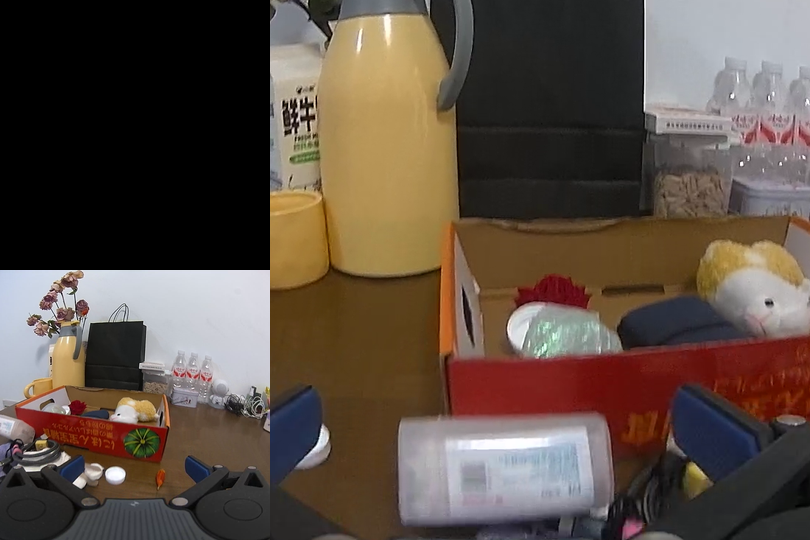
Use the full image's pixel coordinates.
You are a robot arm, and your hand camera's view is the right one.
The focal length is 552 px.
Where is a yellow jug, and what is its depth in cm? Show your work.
Position in the image: (391, 129)
Opposite edges: (318, 108), (454, 119)
Apparent size = sqrt((454 - 318)**2 + (119 - 108)**2) = 136 px
Physical size ~ 13.1 cm
Distance from the camera = focal length * physical size / apparent size = 552 * 13.1 / 136 = 53.2 cm
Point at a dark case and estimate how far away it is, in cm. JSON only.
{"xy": [676, 321], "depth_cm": 35.6}
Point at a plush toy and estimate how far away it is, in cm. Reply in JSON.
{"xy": [757, 288], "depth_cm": 37.2}
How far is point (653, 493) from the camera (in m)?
0.22
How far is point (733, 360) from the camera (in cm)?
25.1
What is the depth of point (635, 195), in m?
0.65
